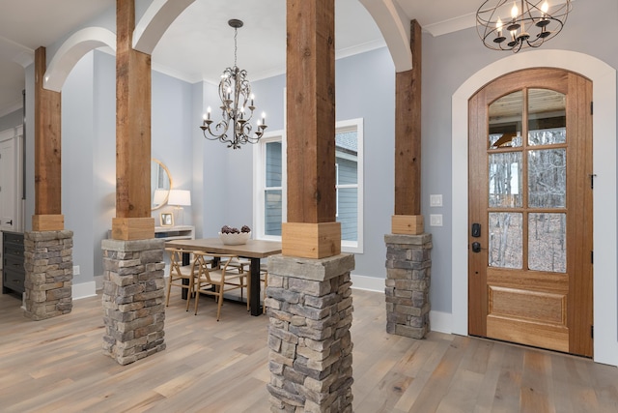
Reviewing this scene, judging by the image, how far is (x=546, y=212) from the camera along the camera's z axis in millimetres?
2869

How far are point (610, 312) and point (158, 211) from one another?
5.51 meters

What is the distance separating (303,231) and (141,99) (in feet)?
6.28

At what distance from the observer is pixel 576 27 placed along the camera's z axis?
2.76 m

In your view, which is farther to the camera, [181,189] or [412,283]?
[181,189]

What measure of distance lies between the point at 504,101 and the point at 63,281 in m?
4.78

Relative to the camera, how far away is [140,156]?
9.09 ft

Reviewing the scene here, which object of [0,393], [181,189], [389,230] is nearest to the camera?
[0,393]

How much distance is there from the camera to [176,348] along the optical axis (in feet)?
9.50

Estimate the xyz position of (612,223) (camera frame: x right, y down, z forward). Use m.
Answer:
(2.27, 0.13, 2.62)

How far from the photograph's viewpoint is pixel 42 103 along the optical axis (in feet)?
12.4

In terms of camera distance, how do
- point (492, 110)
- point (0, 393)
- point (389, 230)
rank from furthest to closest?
point (389, 230) → point (492, 110) → point (0, 393)

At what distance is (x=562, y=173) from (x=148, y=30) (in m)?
3.45

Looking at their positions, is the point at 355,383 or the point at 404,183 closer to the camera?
the point at 355,383

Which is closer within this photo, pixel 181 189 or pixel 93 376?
pixel 93 376

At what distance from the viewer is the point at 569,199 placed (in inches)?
110

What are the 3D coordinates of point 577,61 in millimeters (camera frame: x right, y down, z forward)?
(2099, -1130, 2738)

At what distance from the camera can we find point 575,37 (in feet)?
9.07

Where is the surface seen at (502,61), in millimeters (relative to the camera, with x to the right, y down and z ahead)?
(1666, -1246, 3020)

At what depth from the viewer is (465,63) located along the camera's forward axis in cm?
319

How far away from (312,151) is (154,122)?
15.0 feet

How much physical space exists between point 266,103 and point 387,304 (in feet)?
12.8

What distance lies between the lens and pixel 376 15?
9.29 ft
